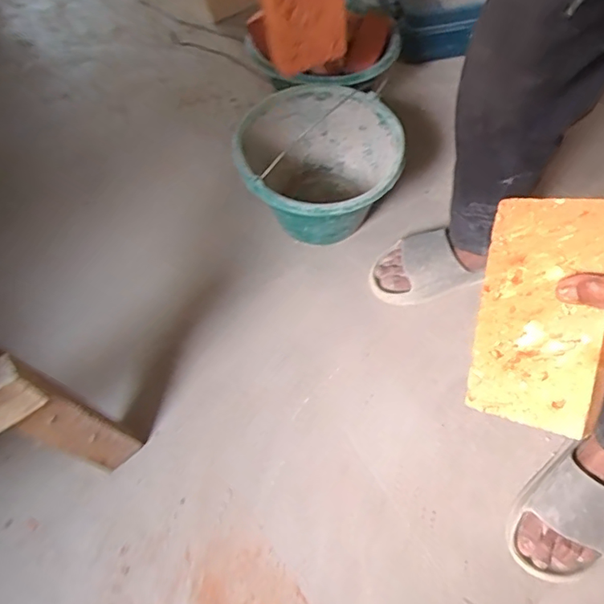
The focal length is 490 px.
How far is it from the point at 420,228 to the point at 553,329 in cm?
49.0

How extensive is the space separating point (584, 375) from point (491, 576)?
0.391 meters

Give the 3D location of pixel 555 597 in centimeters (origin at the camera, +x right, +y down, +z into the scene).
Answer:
(31.6, 37.0, 61.4)

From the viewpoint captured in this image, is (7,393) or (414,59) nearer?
(7,393)

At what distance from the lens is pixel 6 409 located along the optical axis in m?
0.480

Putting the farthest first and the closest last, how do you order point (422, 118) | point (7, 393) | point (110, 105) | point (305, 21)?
1. point (110, 105)
2. point (422, 118)
3. point (305, 21)
4. point (7, 393)

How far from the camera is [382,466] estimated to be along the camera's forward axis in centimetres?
70.5

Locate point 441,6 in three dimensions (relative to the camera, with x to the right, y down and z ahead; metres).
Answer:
(0.289, -0.611, 1.018)

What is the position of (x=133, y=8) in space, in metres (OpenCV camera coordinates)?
(-0.431, -0.752, 1.259)

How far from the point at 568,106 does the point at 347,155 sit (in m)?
0.449

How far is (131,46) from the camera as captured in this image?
1191mm

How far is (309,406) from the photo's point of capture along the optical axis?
74.9 cm

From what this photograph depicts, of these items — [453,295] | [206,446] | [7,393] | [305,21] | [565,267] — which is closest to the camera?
[565,267]

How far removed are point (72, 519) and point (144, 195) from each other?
0.657 m

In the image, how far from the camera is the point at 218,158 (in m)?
1.088

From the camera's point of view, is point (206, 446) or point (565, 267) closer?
point (565, 267)

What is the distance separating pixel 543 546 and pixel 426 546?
0.145m

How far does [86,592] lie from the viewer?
25.37 inches

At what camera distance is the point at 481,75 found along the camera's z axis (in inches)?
18.71

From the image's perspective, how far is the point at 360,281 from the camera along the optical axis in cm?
83.7

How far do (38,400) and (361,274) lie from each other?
0.526 metres

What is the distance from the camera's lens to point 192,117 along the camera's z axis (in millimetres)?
1043

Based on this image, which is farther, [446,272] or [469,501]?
[446,272]
